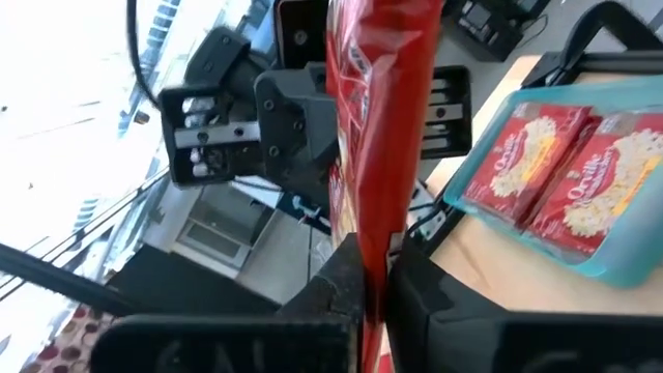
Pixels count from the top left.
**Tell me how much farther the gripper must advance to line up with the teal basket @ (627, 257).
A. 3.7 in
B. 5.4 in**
B

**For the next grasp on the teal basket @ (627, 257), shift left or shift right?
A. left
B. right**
B

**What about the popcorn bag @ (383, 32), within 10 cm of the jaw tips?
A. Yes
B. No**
A

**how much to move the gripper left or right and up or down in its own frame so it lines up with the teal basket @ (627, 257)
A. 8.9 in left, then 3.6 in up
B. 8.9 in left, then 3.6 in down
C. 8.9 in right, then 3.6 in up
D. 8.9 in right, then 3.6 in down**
D

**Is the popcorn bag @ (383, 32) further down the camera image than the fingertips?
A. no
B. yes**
A

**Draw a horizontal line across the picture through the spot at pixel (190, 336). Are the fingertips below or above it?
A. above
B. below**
A

